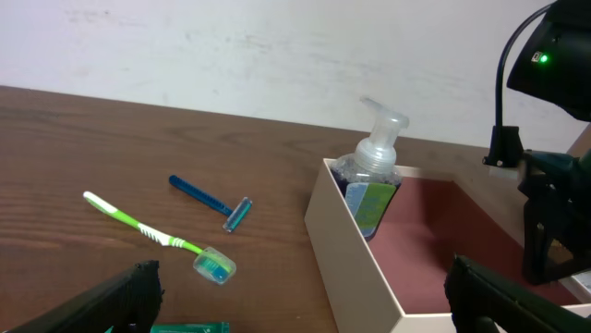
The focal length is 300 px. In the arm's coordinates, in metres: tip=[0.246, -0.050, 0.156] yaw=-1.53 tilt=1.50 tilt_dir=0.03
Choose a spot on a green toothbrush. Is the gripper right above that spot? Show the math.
Green toothbrush: at (214, 265)
Going straight down, the gripper lands: below the image
Gap right in the image ~ -0.039 m
Gap up in the image ~ 0.136 m
Image right, in the arm's axes = (cos(yaw), sin(yaw)) = (cos(-1.53), sin(-1.53)) = (0.041, -0.999)
Image up, in the arm's axes = (-sin(yaw), cos(yaw)) = (0.999, 0.041)
Move = gap right * image right + gap up * image up = -0.039 * (0.041, -0.999) + 0.136 * (0.999, 0.041) = (0.134, 0.045) m
Target = tip + move = (0.246, -0.050) + (0.134, 0.045) = (0.380, -0.005) m
Distance to move = sqrt(0.134**2 + 0.045**2) = 0.141 m
Lined up (within 0.02 m)? 0.141 >= 0.02, so no
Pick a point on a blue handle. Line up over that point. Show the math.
Blue handle: at (177, 181)
Going straight down, the gripper lands: below the image
Gap right in the image ~ -0.116 m
Gap up in the image ~ 0.253 m
Image right, in the arm's axes = (cos(yaw), sin(yaw)) = (cos(-1.53), sin(-1.53)) = (0.041, -0.999)
Image up, in the arm's axes = (-sin(yaw), cos(yaw)) = (0.999, 0.041)
Move = gap right * image right + gap up * image up = -0.116 * (0.041, -0.999) + 0.253 * (0.999, 0.041) = (0.248, 0.126) m
Target = tip + move = (0.246, -0.050) + (0.248, 0.126) = (0.494, 0.076) m
Distance to move = sqrt(0.248**2 + 0.126**2) = 0.278 m
Lined up before moving (within 0.02 m)? 0.278 >= 0.02, so no
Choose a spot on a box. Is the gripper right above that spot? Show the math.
Box: at (450, 231)
Going straight down, the gripper lands: below the image
Gap right in the image ~ 0.243 m
Gap up in the image ~ 0.234 m
Image right, in the arm's axes = (cos(yaw), sin(yaw)) = (cos(-1.53), sin(-1.53)) = (0.041, -0.999)
Image up, in the arm's axes = (-sin(yaw), cos(yaw)) = (0.999, 0.041)
Move = gap right * image right + gap up * image up = 0.243 * (0.041, -0.999) + 0.234 * (0.999, 0.041) = (0.244, -0.233) m
Target = tip + move = (0.246, -0.050) + (0.244, -0.233) = (0.490, -0.283) m
Distance to move = sqrt(0.244**2 + (-0.233)**2) = 0.337 m
Lined up (within 0.02 m)? 0.337 >= 0.02, so no
